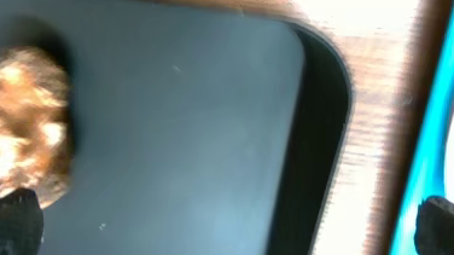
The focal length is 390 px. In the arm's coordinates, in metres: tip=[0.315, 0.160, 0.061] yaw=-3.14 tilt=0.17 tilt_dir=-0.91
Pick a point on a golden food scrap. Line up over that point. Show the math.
Golden food scrap: at (18, 90)
Where the gripper would land: (246, 101)
Error right in the image: about -0.087 m
Error up in the image: about 0.007 m
Image right, in the arm's axes = (cos(yaw), sin(yaw)) = (cos(-3.14), sin(-3.14)) = (-1.000, -0.002)
Image up, in the arm's axes = (-sin(yaw), cos(yaw)) = (0.002, -1.000)
Move = error right * image right + error up * image up = -0.087 * (-1.000, -0.002) + 0.007 * (0.002, -1.000) = (0.087, -0.007) m
Target = tip + move = (0.315, 0.160) + (0.087, -0.007) = (0.402, 0.153) m
Distance to move = sqrt(0.087^2 + (-0.007)^2) = 0.087 m
Lined up already (within 0.02 m)? 0.087 >= 0.02, so no
